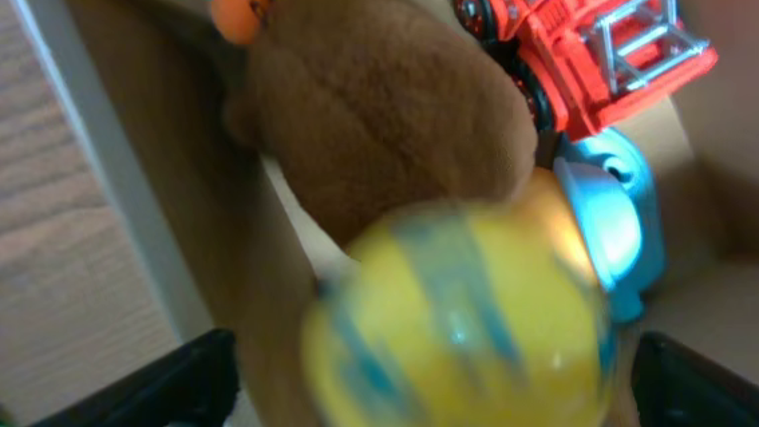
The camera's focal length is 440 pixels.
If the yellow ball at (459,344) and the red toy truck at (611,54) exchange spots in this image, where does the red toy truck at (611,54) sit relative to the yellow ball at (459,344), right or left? left
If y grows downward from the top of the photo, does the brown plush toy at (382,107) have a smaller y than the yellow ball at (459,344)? yes
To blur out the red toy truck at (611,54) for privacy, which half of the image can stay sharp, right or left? left
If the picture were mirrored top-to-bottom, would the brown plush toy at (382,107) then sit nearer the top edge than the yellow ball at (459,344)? no
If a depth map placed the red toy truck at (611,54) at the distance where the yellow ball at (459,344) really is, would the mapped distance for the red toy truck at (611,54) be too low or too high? too low
